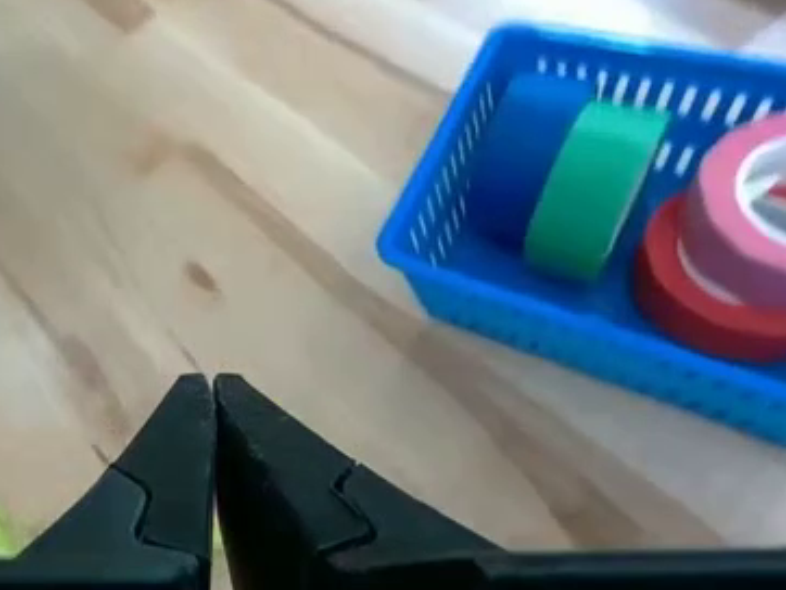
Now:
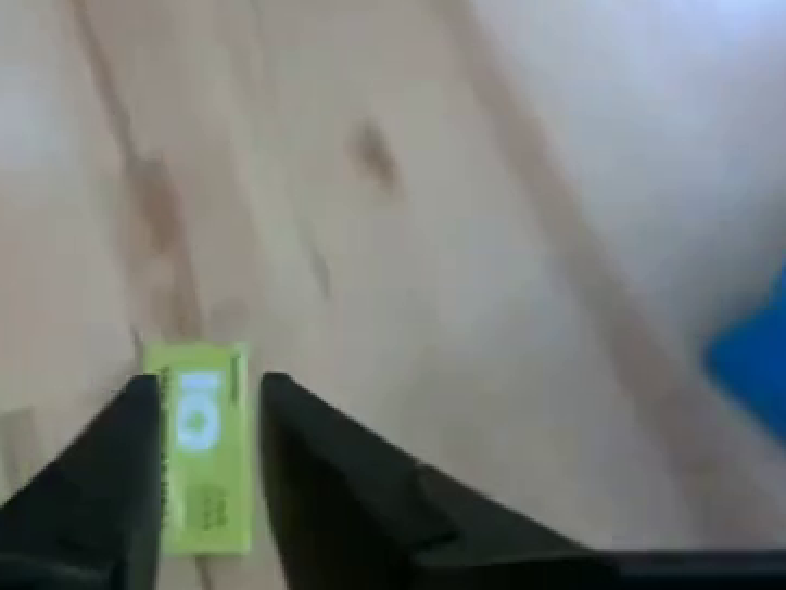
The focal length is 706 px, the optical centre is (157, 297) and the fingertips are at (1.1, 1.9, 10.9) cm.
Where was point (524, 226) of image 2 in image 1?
[300, 281]
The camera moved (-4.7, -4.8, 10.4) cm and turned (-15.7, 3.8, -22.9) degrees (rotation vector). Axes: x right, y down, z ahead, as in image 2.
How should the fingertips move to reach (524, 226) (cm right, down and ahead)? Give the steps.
In image 1: (300, 281)
Lens distortion: small
Without the rotation = (300, 281) rotated by (15.7, -3.8, 22.9) degrees = (290, 138)
Parallax in x = 290 − 524 = -234 px
Pixels from centre = 290 − 157 = 133 px
Depth = (focal length × move right − pixels from centre × move ahead) ÷ parallax = (706 × (-4.7) − 133 × 10.4) ÷ (-234) = (-3318.2 − 1383.2) ÷ (-234) = -4701.4 ÷ (-234) = 20.1 cm
Right of the camera = (x − centre x) × depth ÷ focal length = (524 − 157) × 20.1 ÷ 706 = 10.4 cm
Down from the camera = (y − centre y) × depth ÷ focal length = (226 − 297) × 20.1 ÷ 706 = -2.0 cm
Offset = (right, down, depth) − fingertips = (10.4, -2.0, 20.1) − (1.1, 1.9, 10.9) = (9.3, -3.9, 9.2) cm
Is that point where the fingertips would close? no
